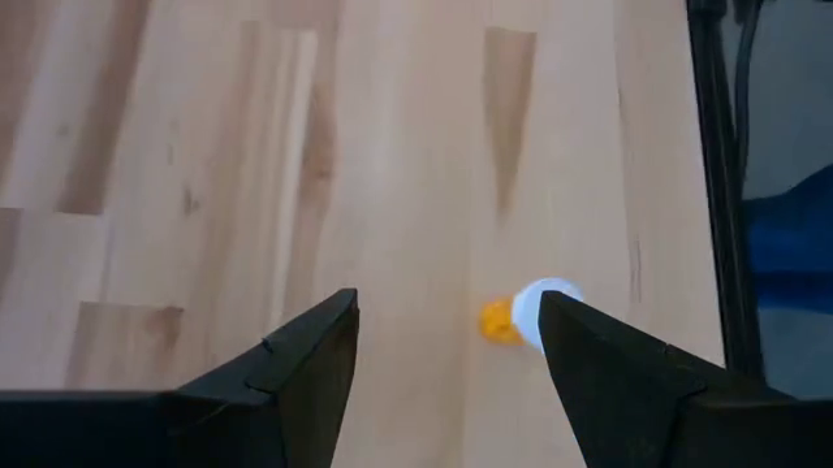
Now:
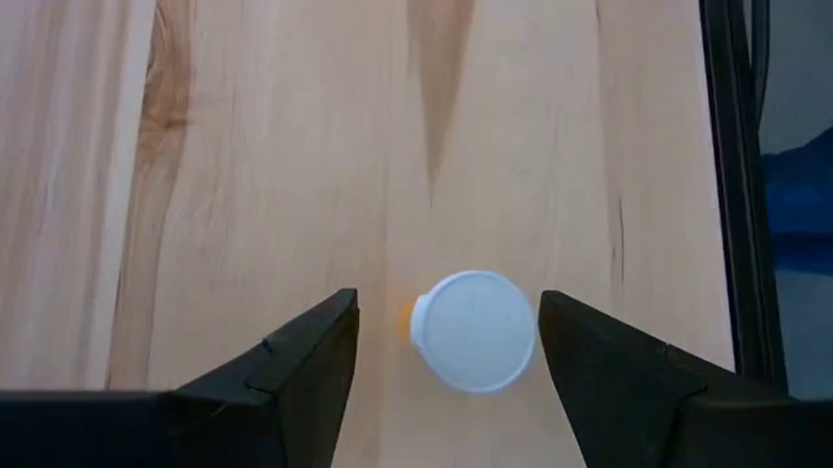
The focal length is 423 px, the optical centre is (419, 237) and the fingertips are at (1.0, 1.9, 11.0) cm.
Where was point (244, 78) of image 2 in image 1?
[369, 143]
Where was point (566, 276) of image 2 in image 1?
[596, 290]
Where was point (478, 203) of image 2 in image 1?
[534, 235]
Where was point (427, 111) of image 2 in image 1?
[497, 168]
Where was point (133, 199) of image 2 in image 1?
[295, 228]
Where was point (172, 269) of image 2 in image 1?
[321, 279]
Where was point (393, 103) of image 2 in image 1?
[473, 162]
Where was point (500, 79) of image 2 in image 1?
[550, 147]
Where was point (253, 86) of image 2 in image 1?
[375, 148]
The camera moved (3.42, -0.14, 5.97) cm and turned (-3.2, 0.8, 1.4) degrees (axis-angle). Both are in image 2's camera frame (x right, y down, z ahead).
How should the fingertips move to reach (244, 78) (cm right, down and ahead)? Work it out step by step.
Match in image 1: (369, 143)
Lens distortion: small
Without the rotation = (369, 143) rotated by (3.2, -0.8, -1.4) degrees = (360, 119)
Disparity in x = 360 - 244 = 116 px
Pixels from centre = 360 - 419 = -59 px
Depth = (focal length · move right - pixels from centre · move ahead) / disparity = (423 · 3.42 - (-59) · 5.97) / 116 = (1446.66 - (-352.23)) / 116 = 1798.89 / 116 = 15.5 cm
Right of the camera = (x - centre x) · depth / focal length = (244 - 419) · 15.5 / 423 = -6.4 cm
Down from the camera = (y - centre y) · depth / focal length = (78 - 237) · 15.5 / 423 = -5.8 cm
Offset = (right, down, depth) - fingertips = (-6.4, -5.8, 15.5) - (1.0, 1.9, 11.0) = (-7.4, -7.7, 4.5) cm
Between the fingers? no
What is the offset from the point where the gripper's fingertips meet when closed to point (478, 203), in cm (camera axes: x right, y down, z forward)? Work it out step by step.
Match in image 1: (534, 235)
Lens distortion: small
Without the rotation = (534, 235) rotated by (3.2, -0.8, -1.4) degrees = (528, 209)
Disparity in x = 528 - 478 = 50 px
Pixels from centre = 528 - 419 = 109 px
Depth = (focal length · move right - pixels from centre · move ahead) / disparity = (423 · 3.42 - 109 · 5.97) / 50 = (1446.66 - 650.73) / 50 = 795.93 / 50 = 15.9 cm
Right of the camera = (x - centre x) · depth / focal length = (478 - 419) · 15.9 / 423 = 2.2 cm
Down from the camera = (y - centre y) · depth / focal length = (203 - 237) · 15.9 / 423 = -1.3 cm
Offset = (right, down, depth) - fingertips = (2.2, -1.3, 15.9) - (1.0, 1.9, 11.0) = (1.2, -3.2, 4.9) cm
Between the fingers? no
